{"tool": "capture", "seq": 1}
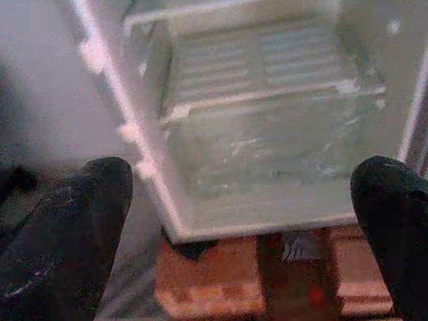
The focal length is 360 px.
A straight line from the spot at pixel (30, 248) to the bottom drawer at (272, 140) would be 626 mm long.
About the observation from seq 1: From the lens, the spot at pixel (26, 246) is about 62 mm away.
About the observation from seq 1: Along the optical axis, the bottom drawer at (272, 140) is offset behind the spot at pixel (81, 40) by 262 mm.
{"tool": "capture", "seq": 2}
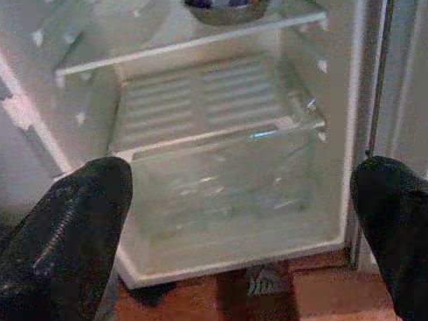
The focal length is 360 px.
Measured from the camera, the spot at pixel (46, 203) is 71 mm away.
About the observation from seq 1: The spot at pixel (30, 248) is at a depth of 62 mm.
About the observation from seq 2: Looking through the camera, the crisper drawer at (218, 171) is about 660 mm away.
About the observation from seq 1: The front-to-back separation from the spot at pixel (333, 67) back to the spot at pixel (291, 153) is 113 mm.
